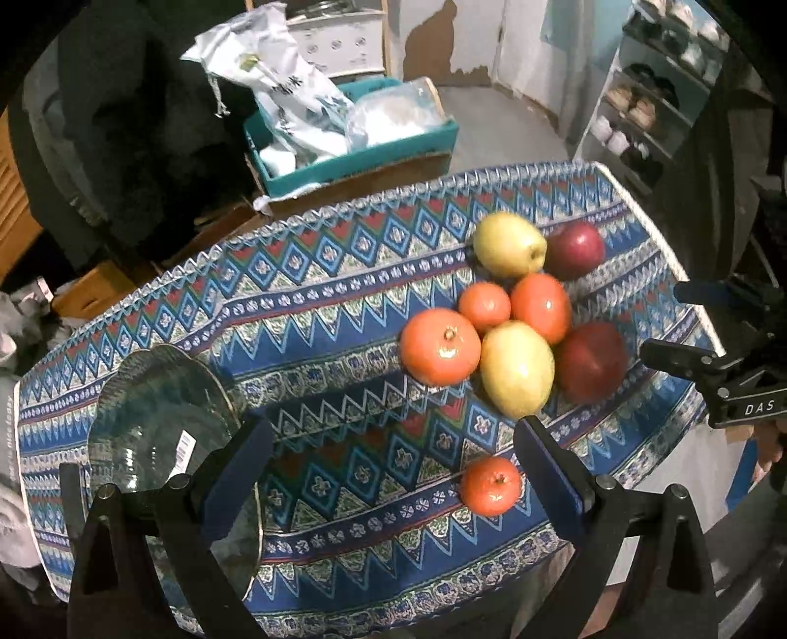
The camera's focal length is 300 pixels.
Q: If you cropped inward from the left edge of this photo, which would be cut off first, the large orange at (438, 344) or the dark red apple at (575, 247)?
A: the large orange
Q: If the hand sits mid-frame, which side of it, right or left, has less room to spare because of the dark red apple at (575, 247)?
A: right
